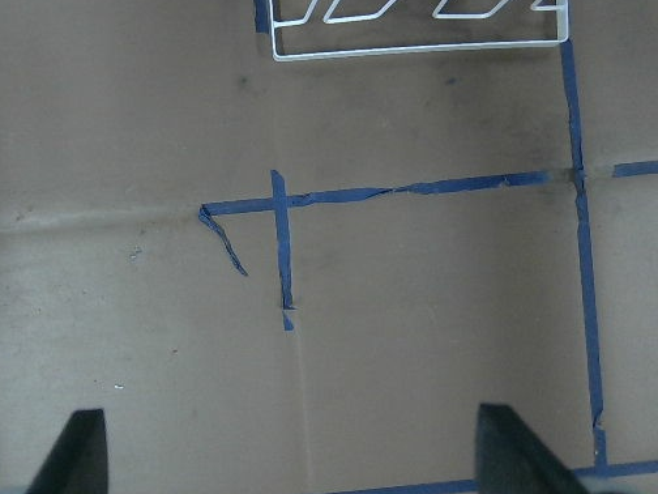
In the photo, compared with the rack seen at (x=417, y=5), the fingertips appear lower.
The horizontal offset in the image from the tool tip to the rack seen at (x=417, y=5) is 0.12 m to the right.
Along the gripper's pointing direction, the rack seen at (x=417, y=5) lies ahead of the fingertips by 0.34 m.
